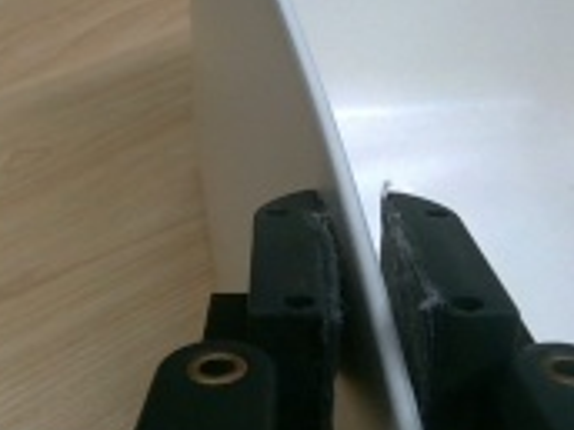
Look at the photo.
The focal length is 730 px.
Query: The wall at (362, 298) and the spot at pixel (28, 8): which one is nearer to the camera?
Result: The nearer one is the wall at (362, 298).
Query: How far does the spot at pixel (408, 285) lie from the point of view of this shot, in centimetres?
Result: It's roughly 8.4 centimeters from the lens.
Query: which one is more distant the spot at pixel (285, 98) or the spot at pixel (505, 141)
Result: The spot at pixel (505, 141), by depth.
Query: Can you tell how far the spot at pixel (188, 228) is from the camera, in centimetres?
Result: It's 27.6 centimeters away.
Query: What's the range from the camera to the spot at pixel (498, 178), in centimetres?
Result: Somewhere near 29.4 centimeters.
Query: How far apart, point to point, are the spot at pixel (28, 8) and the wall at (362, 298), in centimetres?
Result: roughly 33.4 centimeters
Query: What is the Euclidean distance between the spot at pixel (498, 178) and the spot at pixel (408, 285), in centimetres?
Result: roughly 22.3 centimeters
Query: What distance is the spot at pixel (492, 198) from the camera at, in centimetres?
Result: Around 28.6 centimeters.
